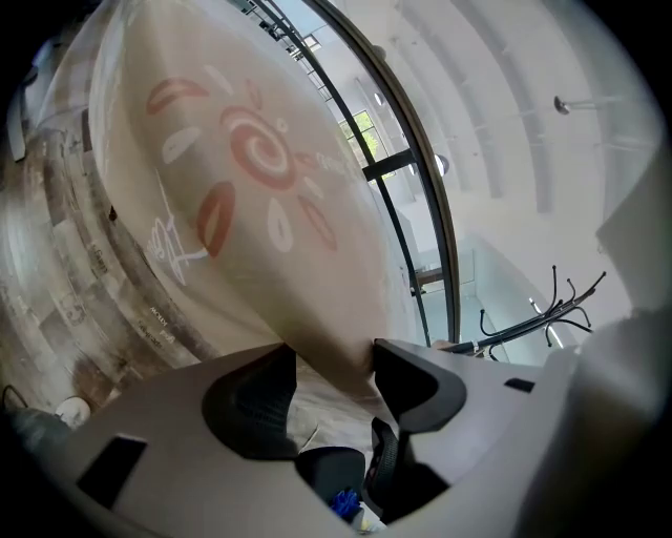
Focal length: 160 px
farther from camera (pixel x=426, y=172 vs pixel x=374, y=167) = pixel x=374, y=167
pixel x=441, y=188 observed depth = 50.0 cm
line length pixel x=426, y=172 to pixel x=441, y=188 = 8.3 cm
